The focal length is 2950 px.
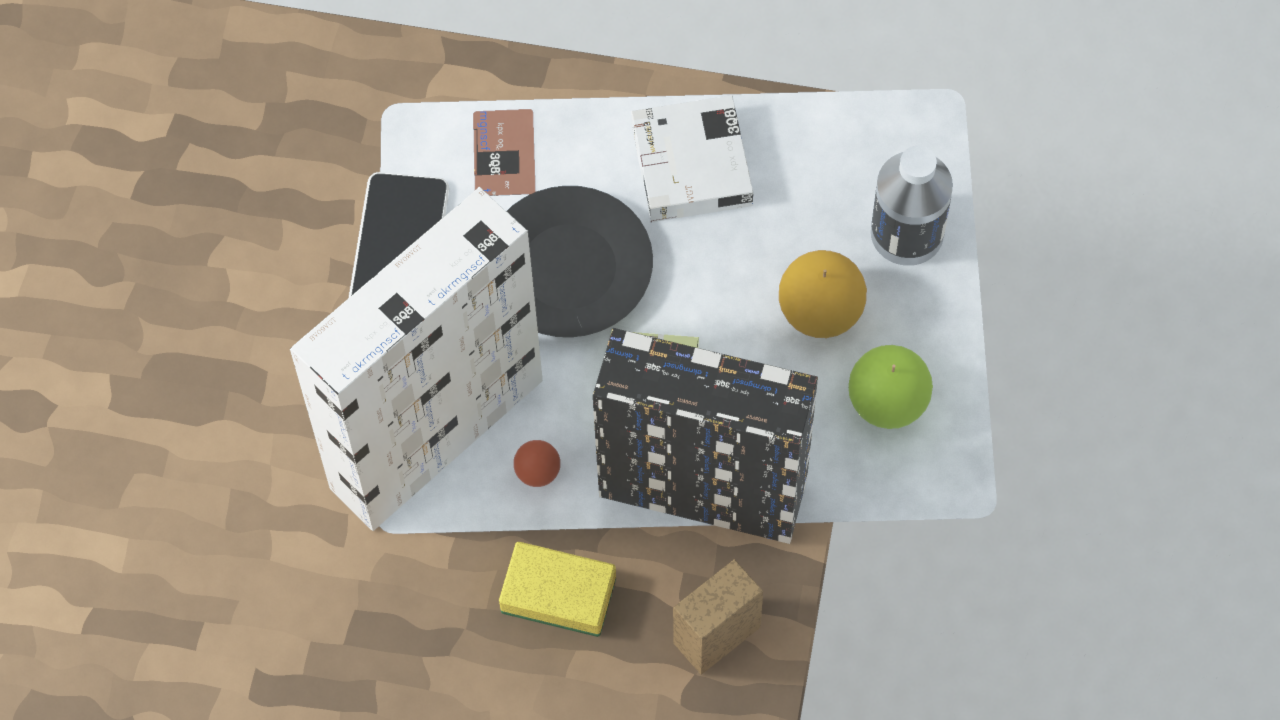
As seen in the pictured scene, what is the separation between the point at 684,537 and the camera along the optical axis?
2475 mm

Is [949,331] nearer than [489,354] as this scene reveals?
No

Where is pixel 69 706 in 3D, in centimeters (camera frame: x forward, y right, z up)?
(242.0, -46.7, -28.4)

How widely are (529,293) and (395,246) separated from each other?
9.84 inches

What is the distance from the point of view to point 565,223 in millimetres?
2593

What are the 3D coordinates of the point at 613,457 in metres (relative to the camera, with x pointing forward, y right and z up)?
(2.400, -0.022, -0.079)

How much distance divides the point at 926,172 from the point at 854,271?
0.355ft

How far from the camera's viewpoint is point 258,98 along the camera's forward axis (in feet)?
8.707

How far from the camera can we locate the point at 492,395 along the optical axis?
2.468m

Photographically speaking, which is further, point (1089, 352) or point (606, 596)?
point (1089, 352)

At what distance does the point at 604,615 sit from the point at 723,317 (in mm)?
295

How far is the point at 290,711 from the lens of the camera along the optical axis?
2.416 m

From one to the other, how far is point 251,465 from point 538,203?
13.44 inches

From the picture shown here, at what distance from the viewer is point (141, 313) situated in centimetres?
256.7

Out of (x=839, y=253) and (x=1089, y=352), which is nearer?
(x=839, y=253)

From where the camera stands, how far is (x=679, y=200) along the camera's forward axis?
257.5 cm

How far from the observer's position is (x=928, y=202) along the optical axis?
8.163ft
